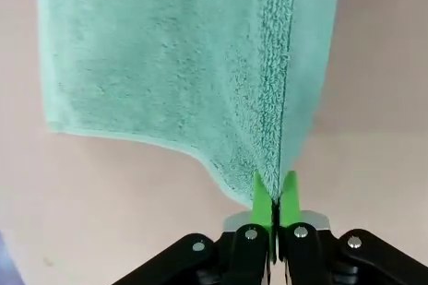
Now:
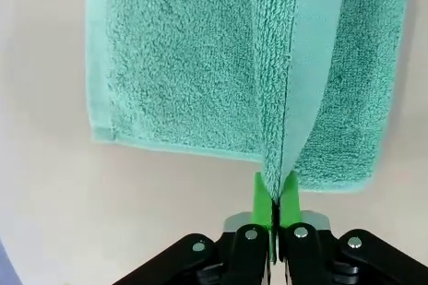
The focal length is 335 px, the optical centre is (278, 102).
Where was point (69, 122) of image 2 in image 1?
[35, 119]
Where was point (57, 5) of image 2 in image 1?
[24, 40]
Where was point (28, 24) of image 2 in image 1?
[8, 53]
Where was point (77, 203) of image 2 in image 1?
[43, 182]
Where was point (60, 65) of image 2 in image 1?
[28, 80]
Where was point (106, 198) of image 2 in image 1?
[60, 177]
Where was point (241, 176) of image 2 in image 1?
[138, 154]
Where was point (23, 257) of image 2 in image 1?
[13, 237]
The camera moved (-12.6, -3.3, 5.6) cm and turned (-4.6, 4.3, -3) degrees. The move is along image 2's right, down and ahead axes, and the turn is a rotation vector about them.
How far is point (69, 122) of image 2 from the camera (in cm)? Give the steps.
In image 1: (35, 119)
Lens distortion: too large to triangulate
Estimated depth ≈ 21.8 cm
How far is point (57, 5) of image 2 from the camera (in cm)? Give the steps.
In image 1: (24, 40)
Lens distortion: too large to triangulate
Estimated depth ≈ 19.1 cm
